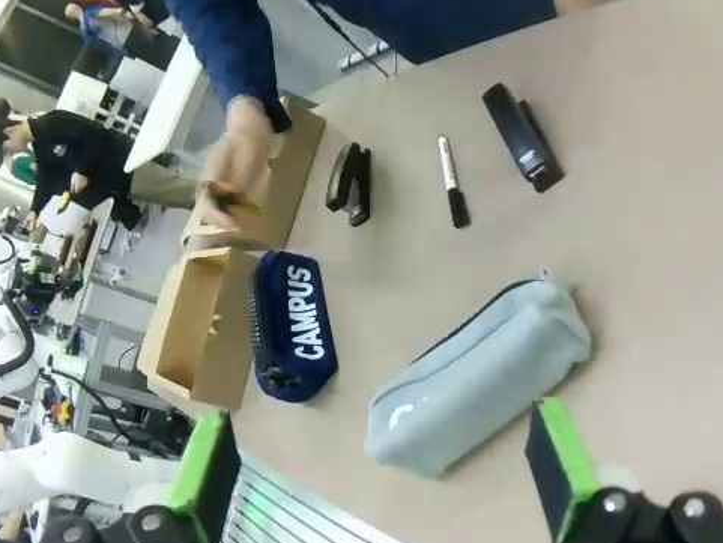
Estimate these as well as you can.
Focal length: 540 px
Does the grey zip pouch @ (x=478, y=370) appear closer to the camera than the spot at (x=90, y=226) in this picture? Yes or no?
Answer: Yes
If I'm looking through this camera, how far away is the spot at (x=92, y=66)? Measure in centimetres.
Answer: 511.4 cm
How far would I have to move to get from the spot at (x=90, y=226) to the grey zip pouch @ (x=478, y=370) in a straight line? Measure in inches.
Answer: 93.1 in
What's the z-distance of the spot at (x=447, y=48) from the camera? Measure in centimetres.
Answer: 74.1 cm
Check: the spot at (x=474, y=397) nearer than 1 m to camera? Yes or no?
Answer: Yes
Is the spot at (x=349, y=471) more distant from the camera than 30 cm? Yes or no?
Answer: Yes
